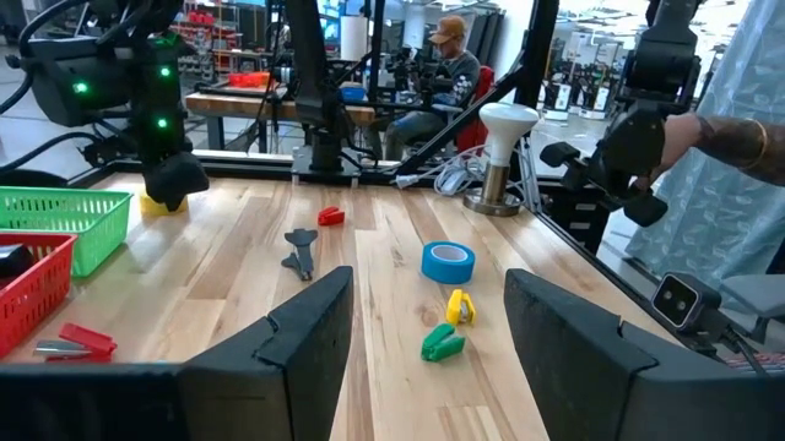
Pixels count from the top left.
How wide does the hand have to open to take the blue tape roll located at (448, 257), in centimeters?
About 5.9 centimeters, judging by the image.
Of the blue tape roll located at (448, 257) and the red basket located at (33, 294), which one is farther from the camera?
My answer is the blue tape roll.
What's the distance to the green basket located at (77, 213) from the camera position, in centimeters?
45.7 centimeters.
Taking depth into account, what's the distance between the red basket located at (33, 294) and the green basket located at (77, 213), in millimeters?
~175 millimeters
